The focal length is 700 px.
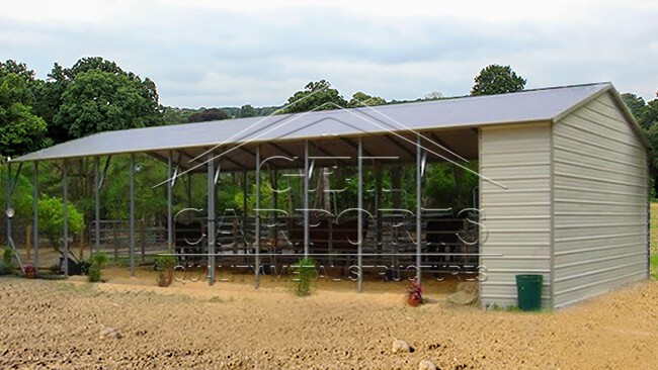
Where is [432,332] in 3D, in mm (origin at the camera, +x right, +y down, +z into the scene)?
(1143, 1623, 7684)

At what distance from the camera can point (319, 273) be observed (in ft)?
44.1

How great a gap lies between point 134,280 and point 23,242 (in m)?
6.97

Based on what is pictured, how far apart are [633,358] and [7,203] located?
1272cm

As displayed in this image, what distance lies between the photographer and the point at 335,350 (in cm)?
678

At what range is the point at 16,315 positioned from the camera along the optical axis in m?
9.36

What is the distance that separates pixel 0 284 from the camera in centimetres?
1286

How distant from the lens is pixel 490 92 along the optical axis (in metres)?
35.6

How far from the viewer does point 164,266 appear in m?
12.3

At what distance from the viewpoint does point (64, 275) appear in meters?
13.8

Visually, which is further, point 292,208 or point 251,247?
point 292,208

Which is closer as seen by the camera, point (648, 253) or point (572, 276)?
point (572, 276)

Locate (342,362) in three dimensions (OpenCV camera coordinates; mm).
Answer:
(123, 1598, 6270)

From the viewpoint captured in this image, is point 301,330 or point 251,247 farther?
point 251,247

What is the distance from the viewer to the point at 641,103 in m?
49.3

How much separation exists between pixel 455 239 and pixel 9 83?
1556 cm

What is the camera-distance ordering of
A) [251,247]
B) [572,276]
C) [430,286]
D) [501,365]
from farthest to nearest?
[251,247]
[430,286]
[572,276]
[501,365]

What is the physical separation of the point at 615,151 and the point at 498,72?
25.8 m

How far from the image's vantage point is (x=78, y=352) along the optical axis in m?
6.90

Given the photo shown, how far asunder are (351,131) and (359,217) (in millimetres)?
1309

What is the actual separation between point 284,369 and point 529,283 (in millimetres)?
4050

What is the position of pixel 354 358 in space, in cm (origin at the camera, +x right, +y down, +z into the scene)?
(24, 160, 643)

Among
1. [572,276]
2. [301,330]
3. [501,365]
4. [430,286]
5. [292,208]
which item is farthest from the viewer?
[292,208]
